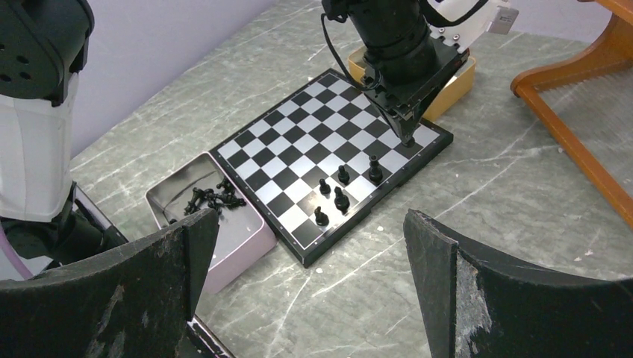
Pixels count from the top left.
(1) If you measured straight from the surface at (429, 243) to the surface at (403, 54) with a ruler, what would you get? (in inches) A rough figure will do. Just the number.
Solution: 9
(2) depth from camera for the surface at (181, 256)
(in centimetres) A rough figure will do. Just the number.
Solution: 11
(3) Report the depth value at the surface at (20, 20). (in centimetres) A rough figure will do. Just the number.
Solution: 22
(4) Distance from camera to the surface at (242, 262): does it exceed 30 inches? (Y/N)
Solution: N
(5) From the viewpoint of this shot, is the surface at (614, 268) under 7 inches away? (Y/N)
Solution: N
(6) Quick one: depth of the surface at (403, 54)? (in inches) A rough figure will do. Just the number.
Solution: 12
